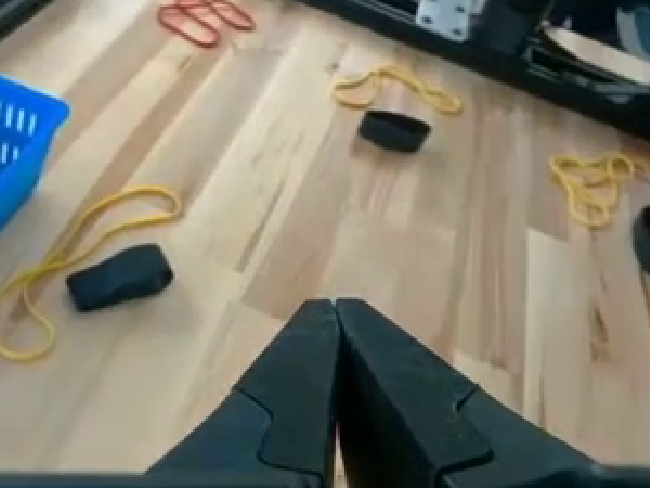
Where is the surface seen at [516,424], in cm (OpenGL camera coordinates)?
(1.8, -1.7, -6.9)

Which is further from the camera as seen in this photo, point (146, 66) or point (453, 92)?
point (453, 92)

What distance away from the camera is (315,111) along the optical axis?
545mm

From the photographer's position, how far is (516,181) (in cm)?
56.5

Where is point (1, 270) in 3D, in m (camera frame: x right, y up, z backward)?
(-0.170, -0.014, -0.356)

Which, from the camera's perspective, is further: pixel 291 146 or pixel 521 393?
pixel 291 146

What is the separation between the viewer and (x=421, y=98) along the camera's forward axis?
0.606 metres

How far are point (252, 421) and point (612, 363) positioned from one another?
0.434m

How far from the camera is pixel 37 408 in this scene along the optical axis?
1.031 ft

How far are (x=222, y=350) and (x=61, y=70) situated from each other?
0.828 feet

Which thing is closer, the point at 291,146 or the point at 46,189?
the point at 46,189

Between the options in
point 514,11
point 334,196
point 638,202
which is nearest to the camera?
point 334,196

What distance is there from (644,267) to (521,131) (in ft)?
0.520

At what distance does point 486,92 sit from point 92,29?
35.2 centimetres

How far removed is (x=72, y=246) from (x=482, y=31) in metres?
0.452

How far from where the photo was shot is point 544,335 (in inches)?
17.90

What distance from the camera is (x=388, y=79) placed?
614mm

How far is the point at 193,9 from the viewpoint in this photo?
1.956 feet

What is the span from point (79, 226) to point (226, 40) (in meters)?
0.252

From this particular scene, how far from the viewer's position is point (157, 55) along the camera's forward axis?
1.751 ft

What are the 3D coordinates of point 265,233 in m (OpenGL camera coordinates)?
(-0.038, 0.007, -0.438)

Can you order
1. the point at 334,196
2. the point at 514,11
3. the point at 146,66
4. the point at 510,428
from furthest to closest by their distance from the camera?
the point at 514,11, the point at 146,66, the point at 334,196, the point at 510,428

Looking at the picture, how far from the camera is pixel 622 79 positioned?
717mm
